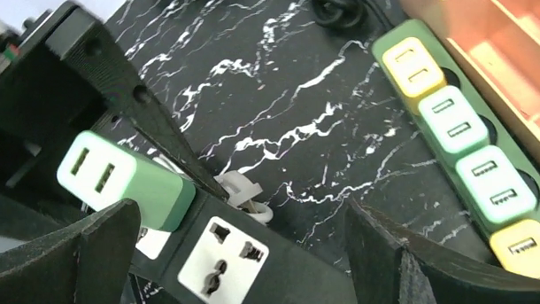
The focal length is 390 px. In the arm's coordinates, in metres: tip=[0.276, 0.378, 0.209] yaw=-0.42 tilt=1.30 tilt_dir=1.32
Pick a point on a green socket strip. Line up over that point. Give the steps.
Green socket strip: pixel (475, 171)
Where the gripper would land: (271, 220)
Offset right in the picture ≈ 0.083 m
Offset up in the picture ≈ 0.034 m
Picture right, in the arm's axes = (cos(yaw), sin(yaw)) = (cos(-0.42), sin(-0.42)) = (0.913, -0.408)
Picture up, in the arm's axes = (-sin(yaw), cos(yaw)) = (0.408, 0.913)
Move = offset right × picture right + offset up × picture up = 0.083 × (0.913, -0.408) + 0.034 × (0.408, 0.913) = (0.090, -0.003) m
Target = tip + move = (0.276, 0.378) + (0.090, -0.003) = (0.366, 0.375) m
Length of the move = √(0.090² + (-0.003)²) = 0.090 m
Lined up before the move (within 0.02 m)? 0.090 ≥ 0.02, so no
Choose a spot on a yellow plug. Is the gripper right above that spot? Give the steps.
Yellow plug: pixel (411, 65)
Where the gripper would land: (271, 220)
Offset right in the picture ≈ 0.061 m
Offset up in the picture ≈ 0.111 m
Picture right, in the arm's axes = (cos(yaw), sin(yaw)) = (cos(-0.42), sin(-0.42)) = (0.913, -0.408)
Picture up, in the arm's axes = (-sin(yaw), cos(yaw)) = (0.408, 0.913)
Move = offset right × picture right + offset up × picture up = 0.061 × (0.913, -0.408) + 0.111 × (0.408, 0.913) = (0.101, 0.076) m
Target = tip + move = (0.276, 0.378) + (0.101, 0.076) = (0.377, 0.454) m
Length of the move = √(0.101² + 0.076²) = 0.126 m
Lined up (within 0.02 m)? 0.126 ≥ 0.02, so no
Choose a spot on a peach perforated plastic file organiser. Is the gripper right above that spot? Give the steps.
Peach perforated plastic file organiser: pixel (525, 11)
Where the gripper would land: (271, 220)
Offset right in the picture ≈ 0.138 m
Offset up in the picture ≈ 0.161 m
Picture right, in the arm's axes = (cos(yaw), sin(yaw)) = (cos(-0.42), sin(-0.42)) = (0.913, -0.408)
Picture up, in the arm's axes = (-sin(yaw), cos(yaw)) = (0.408, 0.913)
Move = offset right × picture right + offset up × picture up = 0.138 × (0.913, -0.408) + 0.161 × (0.408, 0.913) = (0.192, 0.091) m
Target = tip + move = (0.276, 0.378) + (0.192, 0.091) = (0.468, 0.469) m
Length of the move = √(0.192² + 0.091²) = 0.212 m
Lined up (within 0.02 m)? 0.212 ≥ 0.02, so no
